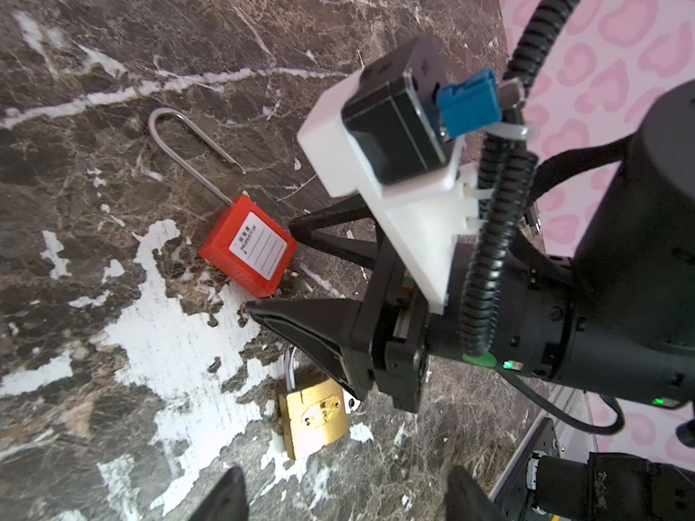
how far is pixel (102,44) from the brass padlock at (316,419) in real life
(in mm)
about 230 mm
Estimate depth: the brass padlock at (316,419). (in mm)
about 230 mm
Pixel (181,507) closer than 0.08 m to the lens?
no
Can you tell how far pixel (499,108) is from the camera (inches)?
about 4.4 in
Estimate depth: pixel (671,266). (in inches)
about 4.0 in
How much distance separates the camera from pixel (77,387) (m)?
about 0.162 m
